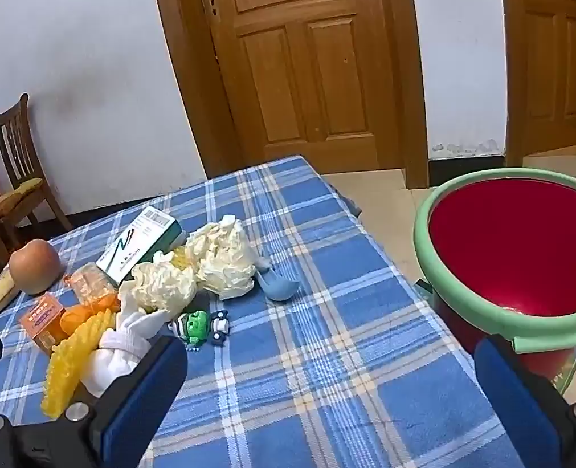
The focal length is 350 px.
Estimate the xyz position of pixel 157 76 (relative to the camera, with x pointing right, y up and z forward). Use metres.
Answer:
(-0.573, 0.668, 1.318)

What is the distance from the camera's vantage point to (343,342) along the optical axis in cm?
22.7

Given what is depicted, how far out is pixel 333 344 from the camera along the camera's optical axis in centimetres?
22.8

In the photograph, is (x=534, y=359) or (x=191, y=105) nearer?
(x=534, y=359)

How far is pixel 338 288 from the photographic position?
10.67 inches

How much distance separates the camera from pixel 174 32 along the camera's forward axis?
3.916ft

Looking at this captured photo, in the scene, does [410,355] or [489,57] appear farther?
[489,57]

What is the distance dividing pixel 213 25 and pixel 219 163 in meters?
0.658

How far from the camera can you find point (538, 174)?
351 millimetres

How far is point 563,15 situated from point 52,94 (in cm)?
260.4

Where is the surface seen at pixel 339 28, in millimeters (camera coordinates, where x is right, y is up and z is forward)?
(197, 874, 1291)

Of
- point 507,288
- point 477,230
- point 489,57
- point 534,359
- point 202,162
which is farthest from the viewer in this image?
point 202,162

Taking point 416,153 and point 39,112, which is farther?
point 39,112

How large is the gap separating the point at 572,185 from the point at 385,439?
0.367m

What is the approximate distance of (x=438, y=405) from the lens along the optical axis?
16.9cm

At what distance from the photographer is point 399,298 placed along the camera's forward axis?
9.69 inches

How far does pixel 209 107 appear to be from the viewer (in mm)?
1429

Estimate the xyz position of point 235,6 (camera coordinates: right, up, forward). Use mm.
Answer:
(-263, 1011, 1318)

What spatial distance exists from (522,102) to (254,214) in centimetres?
130.5

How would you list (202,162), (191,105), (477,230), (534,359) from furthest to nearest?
(202,162)
(191,105)
(477,230)
(534,359)

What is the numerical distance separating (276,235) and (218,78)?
1385mm

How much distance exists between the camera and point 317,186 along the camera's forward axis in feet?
1.408

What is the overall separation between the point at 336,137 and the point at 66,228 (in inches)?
61.65
